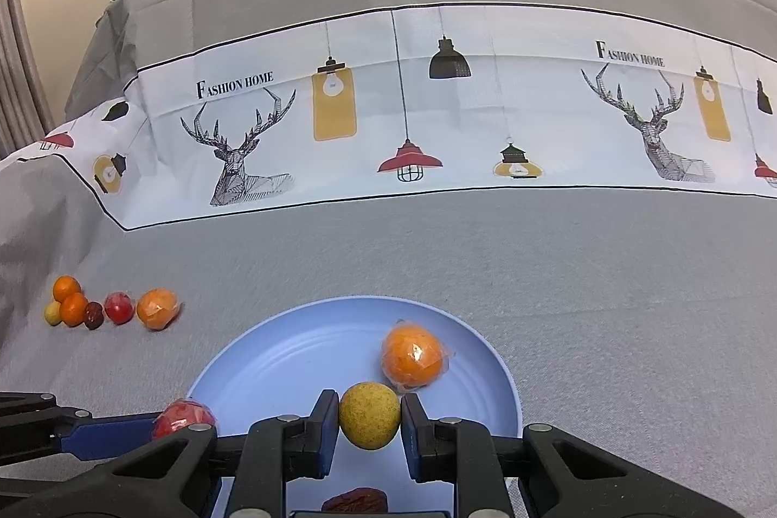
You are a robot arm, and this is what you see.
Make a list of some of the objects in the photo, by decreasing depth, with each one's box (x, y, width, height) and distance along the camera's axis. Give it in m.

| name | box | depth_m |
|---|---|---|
| orange fruit | [53, 276, 28, 27] | 0.378 |
| orange fruit | [60, 292, 28, 36] | 0.351 |
| dark brown date | [84, 302, 21, 28] | 0.348 |
| orange fruit | [136, 289, 45, 42] | 0.325 |
| blue plate | [189, 296, 333, 216] | 0.281 |
| orange fruit | [381, 323, 64, 66] | 0.233 |
| dark brown date | [322, 488, 66, 26] | 0.179 |

